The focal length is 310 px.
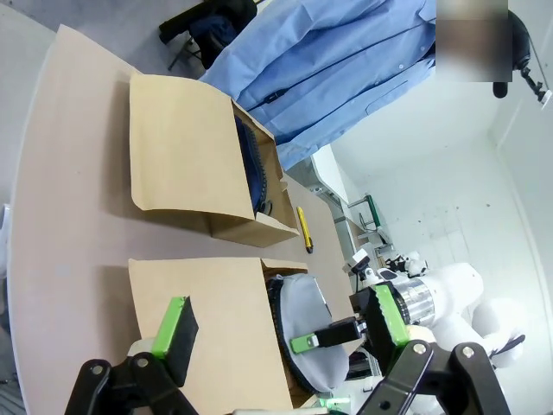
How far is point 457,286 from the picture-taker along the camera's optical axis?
1.503 feet

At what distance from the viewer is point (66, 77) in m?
0.309

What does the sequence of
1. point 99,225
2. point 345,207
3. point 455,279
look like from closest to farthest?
point 99,225
point 455,279
point 345,207

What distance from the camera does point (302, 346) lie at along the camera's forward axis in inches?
17.30

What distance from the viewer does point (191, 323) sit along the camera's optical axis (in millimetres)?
132

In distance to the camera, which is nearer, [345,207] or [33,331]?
[33,331]

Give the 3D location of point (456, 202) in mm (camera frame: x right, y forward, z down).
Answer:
(2018, 3113, -105)

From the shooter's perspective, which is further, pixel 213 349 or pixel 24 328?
pixel 213 349

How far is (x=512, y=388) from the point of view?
212.5 centimetres

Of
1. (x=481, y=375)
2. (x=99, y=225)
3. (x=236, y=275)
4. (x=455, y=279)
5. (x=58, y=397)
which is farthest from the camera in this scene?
(x=455, y=279)

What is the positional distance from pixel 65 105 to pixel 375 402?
1.329ft

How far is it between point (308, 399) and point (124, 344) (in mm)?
294

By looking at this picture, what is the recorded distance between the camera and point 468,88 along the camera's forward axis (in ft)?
8.037

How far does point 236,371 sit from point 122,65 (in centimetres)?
46.7

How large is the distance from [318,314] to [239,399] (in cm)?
23.8

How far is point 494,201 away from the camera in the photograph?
291.7cm

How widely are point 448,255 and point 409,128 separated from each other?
1.414 m

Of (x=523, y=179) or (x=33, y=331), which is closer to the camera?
(x=33, y=331)

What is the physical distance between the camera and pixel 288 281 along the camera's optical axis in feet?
1.628

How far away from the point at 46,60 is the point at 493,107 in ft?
12.189

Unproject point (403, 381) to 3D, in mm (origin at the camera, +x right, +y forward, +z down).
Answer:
(36, 76, 49)

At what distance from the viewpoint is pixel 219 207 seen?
1.341ft

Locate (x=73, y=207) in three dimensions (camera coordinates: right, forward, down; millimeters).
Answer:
(-214, 284, -5)
